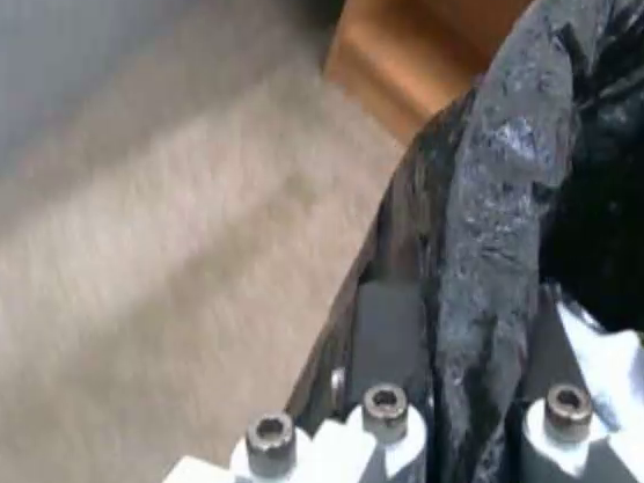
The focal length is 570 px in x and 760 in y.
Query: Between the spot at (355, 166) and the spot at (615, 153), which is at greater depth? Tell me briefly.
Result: The spot at (355, 166), by depth.
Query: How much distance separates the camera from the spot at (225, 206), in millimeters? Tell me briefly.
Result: Depth: 620 mm.
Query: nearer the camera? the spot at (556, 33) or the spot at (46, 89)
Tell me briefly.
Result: The spot at (556, 33) is nearer the lens.
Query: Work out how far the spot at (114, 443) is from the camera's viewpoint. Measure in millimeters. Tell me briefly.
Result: 440 mm.
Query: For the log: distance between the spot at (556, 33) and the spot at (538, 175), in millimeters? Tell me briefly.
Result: Around 37 mm.
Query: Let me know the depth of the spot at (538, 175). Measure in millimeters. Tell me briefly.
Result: About 115 mm from the camera.
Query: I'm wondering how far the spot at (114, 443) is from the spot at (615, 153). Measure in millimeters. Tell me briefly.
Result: ~390 mm
